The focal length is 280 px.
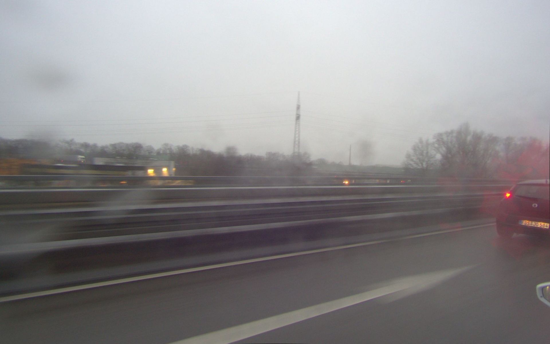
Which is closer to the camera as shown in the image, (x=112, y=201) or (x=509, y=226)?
(x=112, y=201)

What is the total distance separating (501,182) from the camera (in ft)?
19.6

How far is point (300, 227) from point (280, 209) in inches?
29.6

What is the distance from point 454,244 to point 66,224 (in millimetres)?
7362

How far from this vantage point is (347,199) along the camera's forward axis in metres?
8.29

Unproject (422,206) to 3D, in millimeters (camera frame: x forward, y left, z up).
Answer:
(8646, -4449, -967)

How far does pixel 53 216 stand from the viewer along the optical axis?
4790 mm

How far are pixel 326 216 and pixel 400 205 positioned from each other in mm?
2737

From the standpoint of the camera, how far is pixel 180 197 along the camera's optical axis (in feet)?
17.5

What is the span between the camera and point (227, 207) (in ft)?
20.2

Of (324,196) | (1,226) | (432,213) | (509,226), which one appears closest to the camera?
(1,226)

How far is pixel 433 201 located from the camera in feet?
30.3

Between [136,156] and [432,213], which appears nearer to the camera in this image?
[432,213]

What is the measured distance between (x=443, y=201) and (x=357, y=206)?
13.4ft

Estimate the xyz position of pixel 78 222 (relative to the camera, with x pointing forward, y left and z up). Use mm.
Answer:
(4427, 3124, -721)

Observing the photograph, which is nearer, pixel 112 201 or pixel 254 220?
pixel 112 201

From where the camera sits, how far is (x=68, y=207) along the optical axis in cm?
472

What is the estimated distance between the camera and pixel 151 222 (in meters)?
4.89

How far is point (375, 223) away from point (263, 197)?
10.8ft

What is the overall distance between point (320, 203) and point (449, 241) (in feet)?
9.49

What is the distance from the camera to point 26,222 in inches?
163

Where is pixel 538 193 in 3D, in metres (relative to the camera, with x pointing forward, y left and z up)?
(5.46, -5.07, -0.37)

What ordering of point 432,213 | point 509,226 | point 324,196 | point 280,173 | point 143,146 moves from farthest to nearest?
point 143,146
point 280,173
point 432,213
point 324,196
point 509,226
